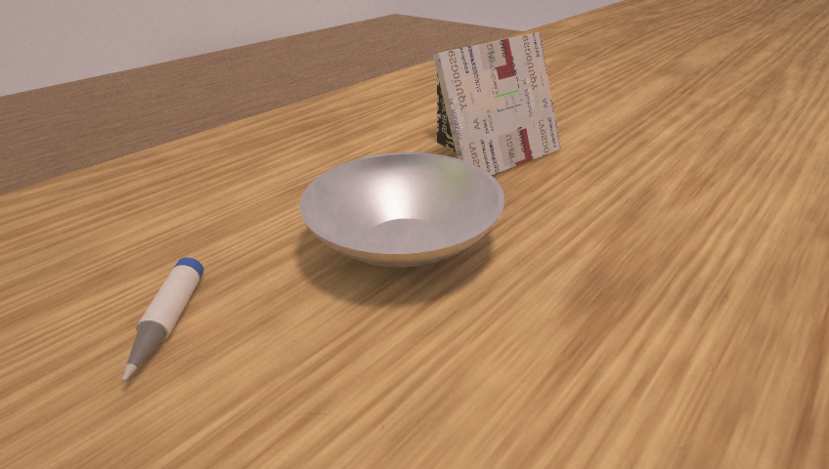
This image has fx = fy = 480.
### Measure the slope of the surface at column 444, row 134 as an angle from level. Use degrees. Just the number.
90

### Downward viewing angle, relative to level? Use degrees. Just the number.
34

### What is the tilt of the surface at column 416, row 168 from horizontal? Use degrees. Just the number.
54

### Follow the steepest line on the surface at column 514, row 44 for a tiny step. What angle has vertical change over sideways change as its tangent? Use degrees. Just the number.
66

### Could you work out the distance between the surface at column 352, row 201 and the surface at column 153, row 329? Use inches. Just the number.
6.0

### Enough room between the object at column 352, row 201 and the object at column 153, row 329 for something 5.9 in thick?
No

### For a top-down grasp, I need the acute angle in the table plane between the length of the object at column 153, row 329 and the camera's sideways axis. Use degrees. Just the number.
89

